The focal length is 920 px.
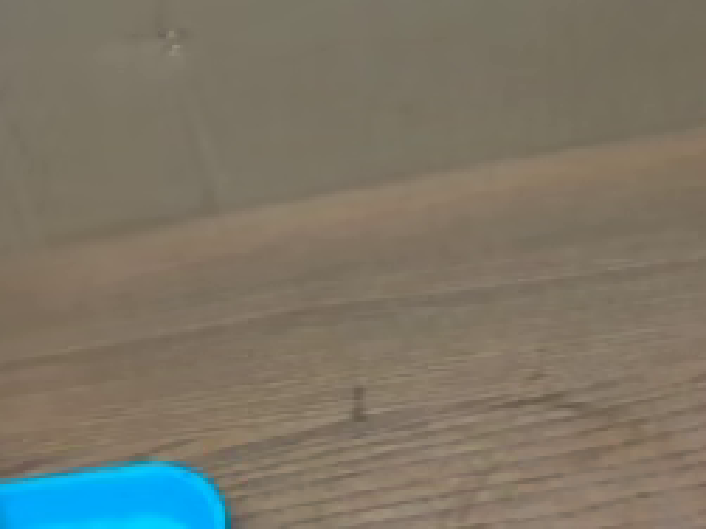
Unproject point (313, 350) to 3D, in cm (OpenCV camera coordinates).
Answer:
(-2.0, 4.3, 46.7)

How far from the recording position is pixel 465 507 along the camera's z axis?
1.154ft

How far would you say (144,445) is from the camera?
42.9 centimetres

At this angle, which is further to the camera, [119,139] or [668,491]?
[119,139]

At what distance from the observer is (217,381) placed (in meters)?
0.46

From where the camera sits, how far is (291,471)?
0.39 meters

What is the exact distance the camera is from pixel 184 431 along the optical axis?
43.1 cm

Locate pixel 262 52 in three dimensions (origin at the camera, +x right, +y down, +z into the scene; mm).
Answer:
(-58, -138, 584)

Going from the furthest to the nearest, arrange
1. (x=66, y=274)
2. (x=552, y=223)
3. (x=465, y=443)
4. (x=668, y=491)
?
(x=66, y=274), (x=552, y=223), (x=465, y=443), (x=668, y=491)

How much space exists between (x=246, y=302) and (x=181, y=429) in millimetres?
110

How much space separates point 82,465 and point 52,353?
116mm

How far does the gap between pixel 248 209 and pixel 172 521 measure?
30.1 centimetres

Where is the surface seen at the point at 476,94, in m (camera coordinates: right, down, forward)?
(0.080, -0.110, 0.587)

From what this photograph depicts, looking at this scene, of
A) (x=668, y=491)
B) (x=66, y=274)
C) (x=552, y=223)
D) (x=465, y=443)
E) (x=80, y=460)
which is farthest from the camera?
(x=66, y=274)

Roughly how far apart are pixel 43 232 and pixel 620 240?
40.2 cm

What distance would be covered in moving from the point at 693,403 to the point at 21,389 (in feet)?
1.12

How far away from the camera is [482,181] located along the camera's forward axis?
23.49 inches

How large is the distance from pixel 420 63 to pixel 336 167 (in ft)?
0.30

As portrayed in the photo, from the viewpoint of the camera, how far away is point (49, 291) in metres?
0.59

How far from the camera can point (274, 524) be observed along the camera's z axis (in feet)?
1.20

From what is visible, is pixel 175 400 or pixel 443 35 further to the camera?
pixel 443 35

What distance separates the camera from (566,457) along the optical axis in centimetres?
36.2

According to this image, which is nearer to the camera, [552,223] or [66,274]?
[552,223]
